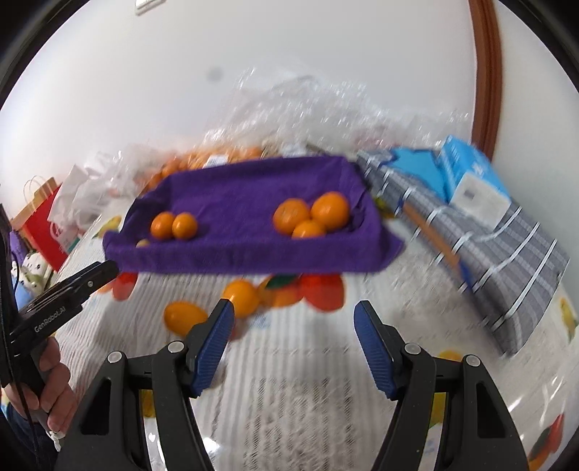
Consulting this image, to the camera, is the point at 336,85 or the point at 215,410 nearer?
the point at 215,410

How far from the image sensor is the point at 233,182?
0.365 m

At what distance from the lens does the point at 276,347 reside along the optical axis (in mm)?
166

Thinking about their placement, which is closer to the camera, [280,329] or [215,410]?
[215,410]

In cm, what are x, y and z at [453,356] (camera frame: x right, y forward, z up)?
(13.4, 13.5, -9.2)

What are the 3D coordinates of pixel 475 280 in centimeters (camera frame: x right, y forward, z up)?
(16.8, 15.4, -3.1)

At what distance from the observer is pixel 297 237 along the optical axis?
0.669 feet

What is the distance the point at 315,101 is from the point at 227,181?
9.72 inches

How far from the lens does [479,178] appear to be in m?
0.191

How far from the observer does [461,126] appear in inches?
15.04

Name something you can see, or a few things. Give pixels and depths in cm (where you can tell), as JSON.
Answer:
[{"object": "red paper bag", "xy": [43, 217]}, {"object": "blue box", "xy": [470, 174], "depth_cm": 19.5}, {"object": "purple cloth-lined tray", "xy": [235, 259], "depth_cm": 21.3}, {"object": "grey striped cloth", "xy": [499, 254]}]

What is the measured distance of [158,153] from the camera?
393mm

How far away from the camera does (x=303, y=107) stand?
395mm

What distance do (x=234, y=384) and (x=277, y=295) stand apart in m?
0.091

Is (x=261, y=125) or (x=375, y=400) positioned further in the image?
(x=261, y=125)

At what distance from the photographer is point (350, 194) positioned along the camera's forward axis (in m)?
0.258

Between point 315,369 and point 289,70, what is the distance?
20.25 inches

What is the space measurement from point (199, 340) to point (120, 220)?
0.416m
